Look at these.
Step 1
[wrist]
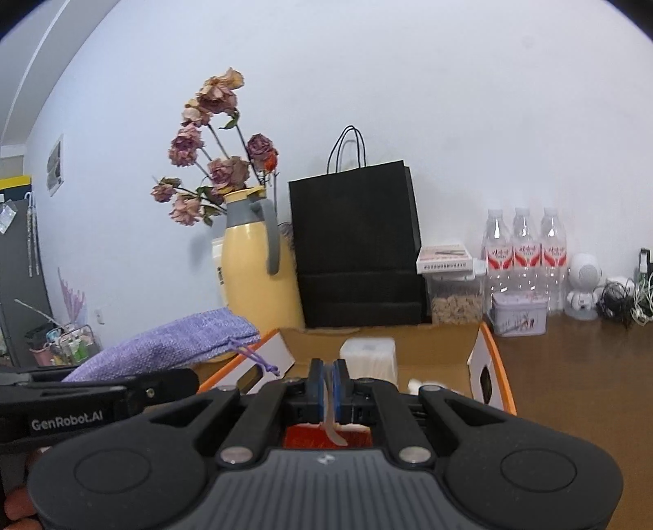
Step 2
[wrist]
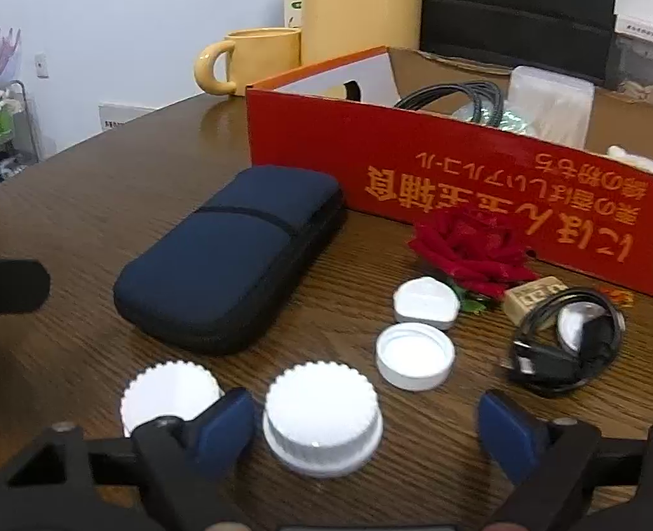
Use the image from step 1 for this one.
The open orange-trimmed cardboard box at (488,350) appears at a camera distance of 32 centimetres.
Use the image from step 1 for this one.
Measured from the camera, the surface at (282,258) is 52 centimetres away.
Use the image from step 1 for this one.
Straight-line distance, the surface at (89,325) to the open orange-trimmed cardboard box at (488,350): 192 centimetres.
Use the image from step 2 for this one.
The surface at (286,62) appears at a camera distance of 52 centimetres.
